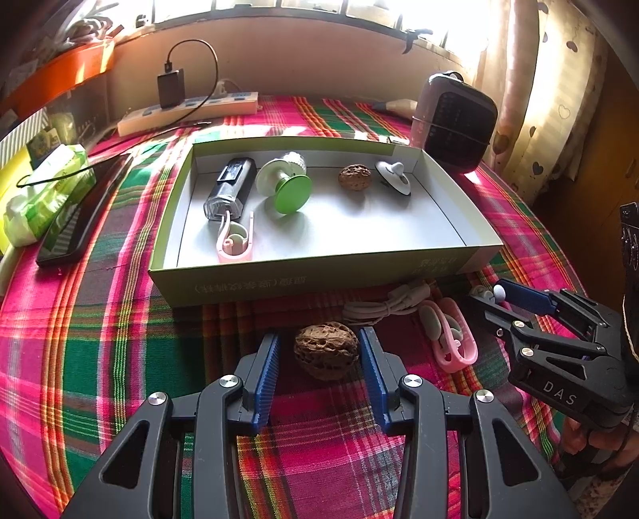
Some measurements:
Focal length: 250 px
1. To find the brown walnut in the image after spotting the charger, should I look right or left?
Right.
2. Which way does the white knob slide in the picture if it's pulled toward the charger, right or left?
Left.
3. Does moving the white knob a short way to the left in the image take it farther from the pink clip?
No.
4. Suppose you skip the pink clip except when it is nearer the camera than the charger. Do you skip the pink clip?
No.
